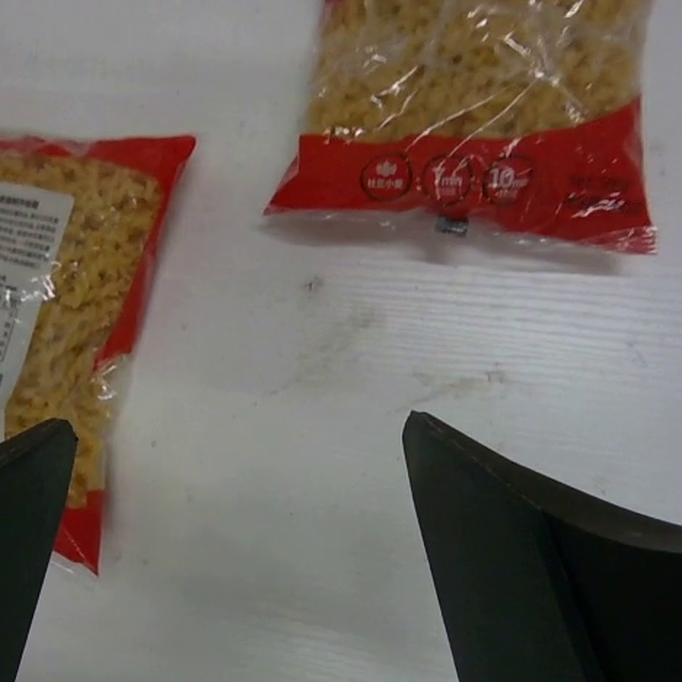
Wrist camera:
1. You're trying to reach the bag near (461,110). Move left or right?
I'm going with right.
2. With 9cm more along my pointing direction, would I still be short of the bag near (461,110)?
Yes
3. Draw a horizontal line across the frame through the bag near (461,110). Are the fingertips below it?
Yes.
